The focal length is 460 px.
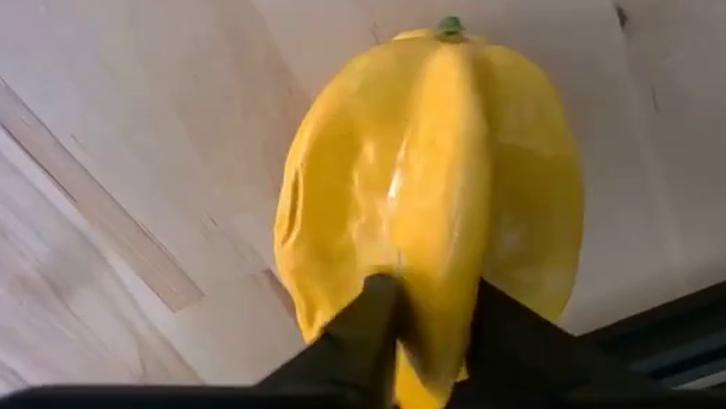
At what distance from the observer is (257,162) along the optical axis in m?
0.156

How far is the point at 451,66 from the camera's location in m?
0.086

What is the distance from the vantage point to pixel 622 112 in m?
0.145

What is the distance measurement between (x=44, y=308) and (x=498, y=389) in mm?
183

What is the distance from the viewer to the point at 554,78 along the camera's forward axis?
14.2 cm

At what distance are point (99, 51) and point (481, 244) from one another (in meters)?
0.129

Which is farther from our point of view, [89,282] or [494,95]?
[89,282]

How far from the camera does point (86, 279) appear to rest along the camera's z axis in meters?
0.178

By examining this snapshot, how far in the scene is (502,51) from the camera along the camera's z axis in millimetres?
94

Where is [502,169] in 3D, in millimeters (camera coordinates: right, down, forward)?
(29, -7, 94)

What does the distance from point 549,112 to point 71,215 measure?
0.161 m

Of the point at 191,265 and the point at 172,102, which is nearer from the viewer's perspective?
the point at 172,102

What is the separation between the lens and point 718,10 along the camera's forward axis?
132mm

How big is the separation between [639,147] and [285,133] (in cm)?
12.0

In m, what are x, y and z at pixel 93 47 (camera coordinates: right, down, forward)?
(-0.080, -0.047, 0.142)

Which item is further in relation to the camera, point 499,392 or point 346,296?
point 346,296

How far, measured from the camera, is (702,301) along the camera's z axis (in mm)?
170

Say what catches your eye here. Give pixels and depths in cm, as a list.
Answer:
- yellow fruit [426, 185]: 8.7 cm
- long ridge [433, 243]: 8.4 cm
